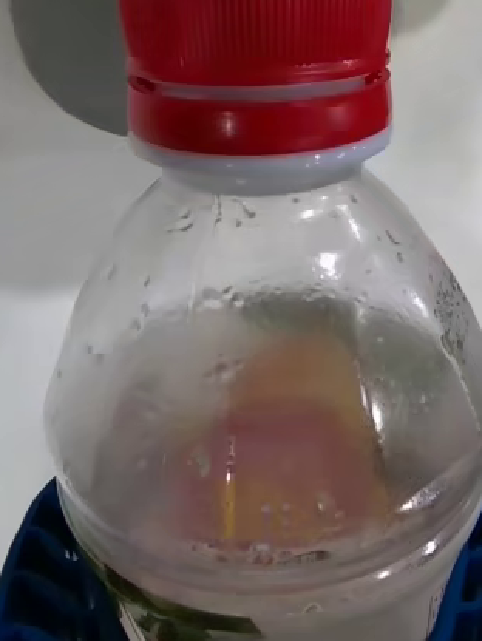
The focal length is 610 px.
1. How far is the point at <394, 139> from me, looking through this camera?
About 461 mm from the camera.
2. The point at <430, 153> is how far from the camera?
I'd estimate 470 mm.
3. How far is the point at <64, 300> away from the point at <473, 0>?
I'd say 444 mm.
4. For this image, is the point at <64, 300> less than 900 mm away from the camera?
Yes.
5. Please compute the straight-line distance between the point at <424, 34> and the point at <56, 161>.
About 326 mm.
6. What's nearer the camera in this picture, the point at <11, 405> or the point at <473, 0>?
Should be the point at <11, 405>.
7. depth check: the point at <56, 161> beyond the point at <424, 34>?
No.
